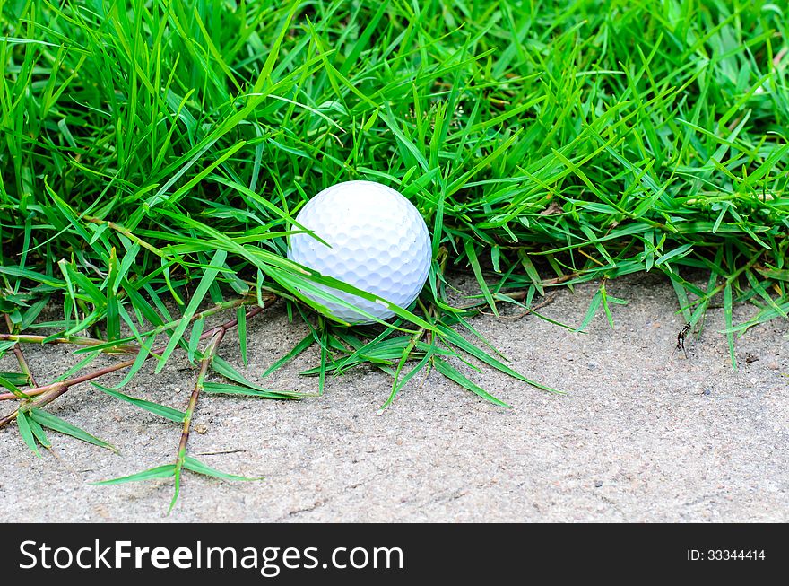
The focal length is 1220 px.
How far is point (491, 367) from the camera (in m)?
0.373
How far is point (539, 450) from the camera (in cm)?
34.3
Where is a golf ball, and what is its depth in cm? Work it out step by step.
Location: (365, 246)
Edges: (316, 196), (415, 298)
Size in pixels = √((415 - 316)² + (298 - 196)²) = 142 px
Actual size ≈ 4.2 cm
Distance = focal length × actual size / size in pixels = 1220 × 4.2 / 142 = 36.1 cm
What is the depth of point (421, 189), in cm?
38.9
